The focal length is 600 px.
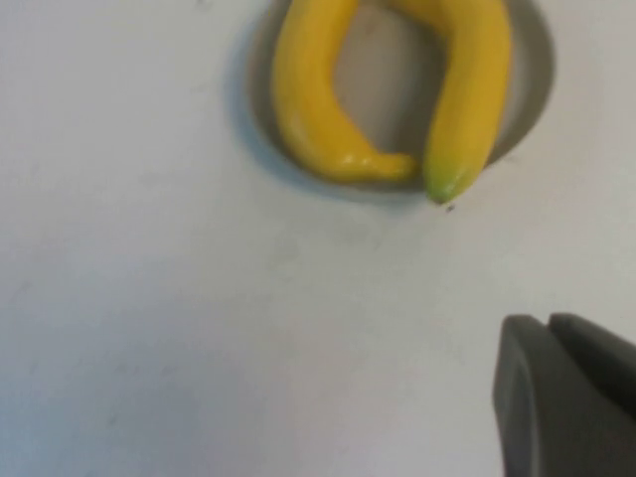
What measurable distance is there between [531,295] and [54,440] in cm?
24.9

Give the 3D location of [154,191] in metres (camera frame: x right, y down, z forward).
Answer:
(-0.091, -0.032, 0.353)

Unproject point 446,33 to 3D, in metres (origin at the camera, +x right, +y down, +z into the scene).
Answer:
(0.084, -0.129, 0.367)

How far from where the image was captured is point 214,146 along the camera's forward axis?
367mm

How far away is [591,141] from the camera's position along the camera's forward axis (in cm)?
35.8

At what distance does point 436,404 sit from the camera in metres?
0.290

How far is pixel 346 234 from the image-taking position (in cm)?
33.6

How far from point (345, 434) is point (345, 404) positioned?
0.046 feet

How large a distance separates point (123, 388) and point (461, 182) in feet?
0.657

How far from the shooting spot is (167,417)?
29.2 cm

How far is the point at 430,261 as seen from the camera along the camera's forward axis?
327 millimetres

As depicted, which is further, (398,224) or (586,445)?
(398,224)

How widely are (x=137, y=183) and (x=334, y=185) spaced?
118 millimetres

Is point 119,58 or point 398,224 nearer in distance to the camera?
point 398,224

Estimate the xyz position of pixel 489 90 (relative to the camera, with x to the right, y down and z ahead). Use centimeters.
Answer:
(9.7, -8.4, 32.6)

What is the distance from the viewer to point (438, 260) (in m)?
0.327

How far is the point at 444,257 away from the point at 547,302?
0.185ft

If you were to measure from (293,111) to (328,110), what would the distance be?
20 mm

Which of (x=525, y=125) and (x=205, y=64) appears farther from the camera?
(x=205, y=64)

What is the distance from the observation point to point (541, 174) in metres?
0.349

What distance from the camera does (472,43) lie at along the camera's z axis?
1.123ft

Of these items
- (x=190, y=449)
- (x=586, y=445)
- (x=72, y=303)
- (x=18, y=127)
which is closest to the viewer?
(x=586, y=445)

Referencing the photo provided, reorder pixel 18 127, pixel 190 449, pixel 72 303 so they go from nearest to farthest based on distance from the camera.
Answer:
1. pixel 190 449
2. pixel 72 303
3. pixel 18 127
